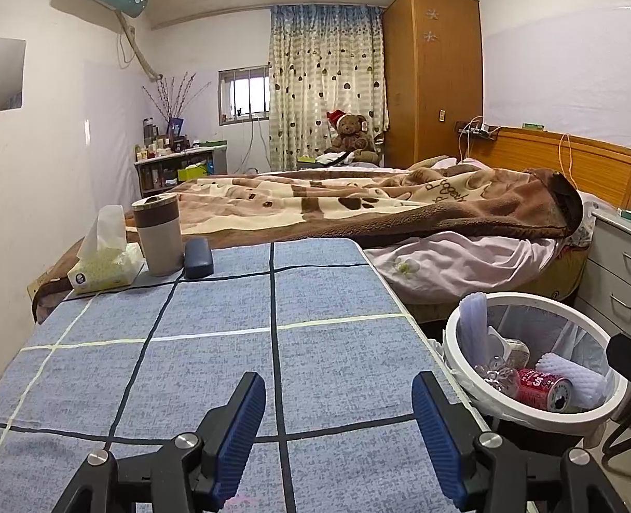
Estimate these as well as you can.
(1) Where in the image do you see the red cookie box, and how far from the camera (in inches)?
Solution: I can't tell, because I don't see any red cookie box.
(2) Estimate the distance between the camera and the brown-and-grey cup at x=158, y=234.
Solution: approximately 19.7in
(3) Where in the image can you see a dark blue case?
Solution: x=197, y=258
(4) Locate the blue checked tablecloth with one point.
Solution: x=220, y=357
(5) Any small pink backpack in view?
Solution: nope
